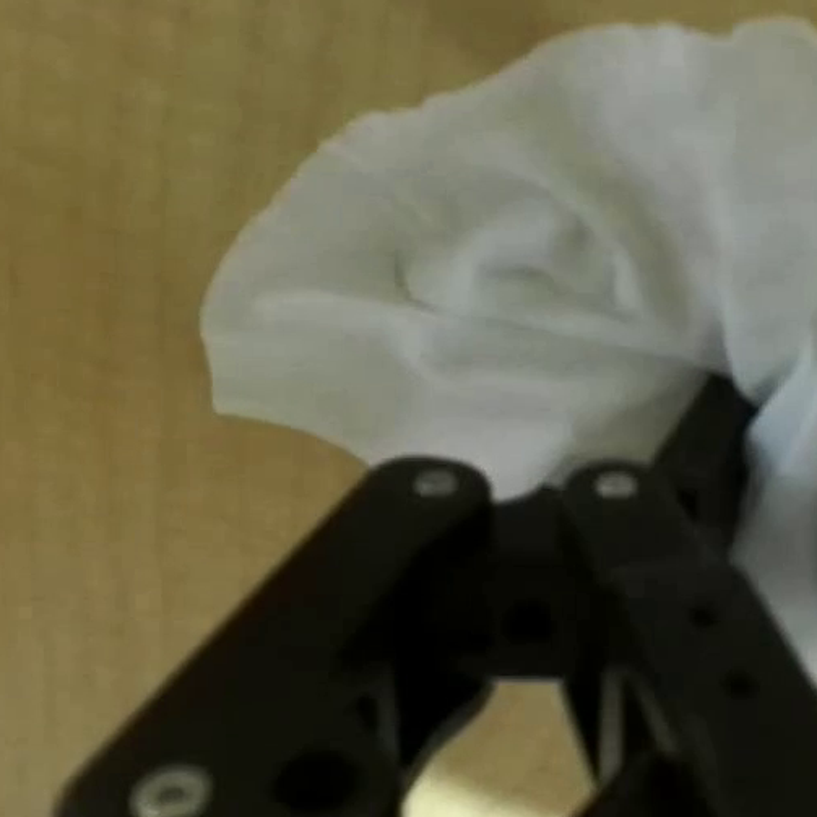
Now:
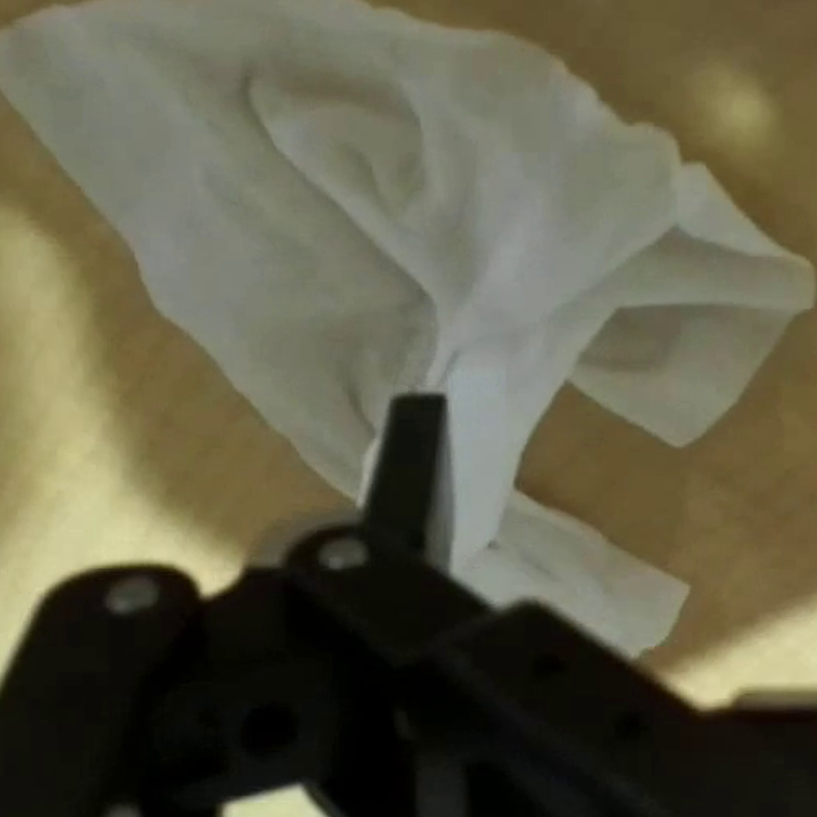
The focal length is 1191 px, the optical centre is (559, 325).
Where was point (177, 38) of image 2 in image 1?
moved
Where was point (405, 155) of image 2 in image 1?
moved
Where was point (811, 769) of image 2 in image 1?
on the gripper
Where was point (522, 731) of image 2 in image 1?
on the gripper
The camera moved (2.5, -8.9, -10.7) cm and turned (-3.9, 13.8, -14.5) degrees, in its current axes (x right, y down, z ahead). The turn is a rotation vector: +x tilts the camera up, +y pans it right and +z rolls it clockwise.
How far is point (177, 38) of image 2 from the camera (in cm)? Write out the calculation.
Same point in image 1: it moved, so can't triangulate
Depth by eye ≈ 18.0 cm
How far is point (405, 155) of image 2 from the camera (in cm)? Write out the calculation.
Same point in image 1: it moved, so can't triangulate
Depth by eye ≈ 18.7 cm
